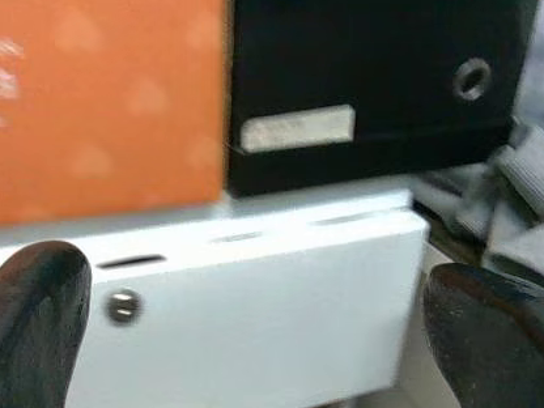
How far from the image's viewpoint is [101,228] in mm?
302

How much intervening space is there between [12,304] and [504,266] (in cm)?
27.7

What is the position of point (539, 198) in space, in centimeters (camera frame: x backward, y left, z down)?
(-33.1, -15.8, -0.3)

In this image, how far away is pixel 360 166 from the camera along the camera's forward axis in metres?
0.341

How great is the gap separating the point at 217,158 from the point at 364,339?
7.04 inches

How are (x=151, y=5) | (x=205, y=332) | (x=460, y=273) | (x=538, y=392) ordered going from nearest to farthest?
(x=538, y=392) < (x=460, y=273) < (x=151, y=5) < (x=205, y=332)

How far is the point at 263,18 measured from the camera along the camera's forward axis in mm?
276

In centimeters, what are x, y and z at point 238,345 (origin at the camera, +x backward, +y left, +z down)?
(-34.6, 2.2, 9.4)

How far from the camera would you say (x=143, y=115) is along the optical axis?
27.6cm

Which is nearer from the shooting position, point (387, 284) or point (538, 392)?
point (538, 392)

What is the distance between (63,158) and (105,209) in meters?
0.037

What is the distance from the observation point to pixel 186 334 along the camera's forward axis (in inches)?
12.87

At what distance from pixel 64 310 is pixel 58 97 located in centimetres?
20.2

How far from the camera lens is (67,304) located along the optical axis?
0.084 metres

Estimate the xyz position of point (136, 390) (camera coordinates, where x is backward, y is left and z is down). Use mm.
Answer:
(-332, 88, 121)

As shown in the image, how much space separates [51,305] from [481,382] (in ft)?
0.217

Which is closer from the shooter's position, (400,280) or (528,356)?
(528,356)

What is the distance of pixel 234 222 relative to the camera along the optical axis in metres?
0.333

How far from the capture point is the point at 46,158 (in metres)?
0.268

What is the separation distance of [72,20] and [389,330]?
291 millimetres

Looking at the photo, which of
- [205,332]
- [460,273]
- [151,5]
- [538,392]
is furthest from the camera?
[205,332]

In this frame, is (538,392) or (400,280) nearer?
(538,392)

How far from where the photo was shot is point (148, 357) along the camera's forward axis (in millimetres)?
325
